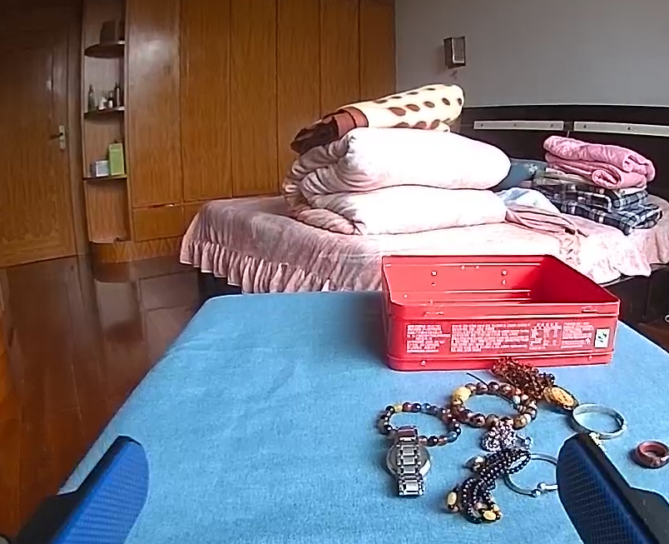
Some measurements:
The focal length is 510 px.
Any open red tin box in view? Answer yes or no.
=> yes
how far is it pixel <146, 201> to pixel <204, 178>
Answer in feet.
=> approx. 1.5 ft
Point to a blue-clothed table, then give the depth in feet.
=> <270, 524>, 0.9 ft
how much behind the metal watch @ <408, 460> is pixel <567, 181>
Answer in feet.
=> approx. 5.6 ft
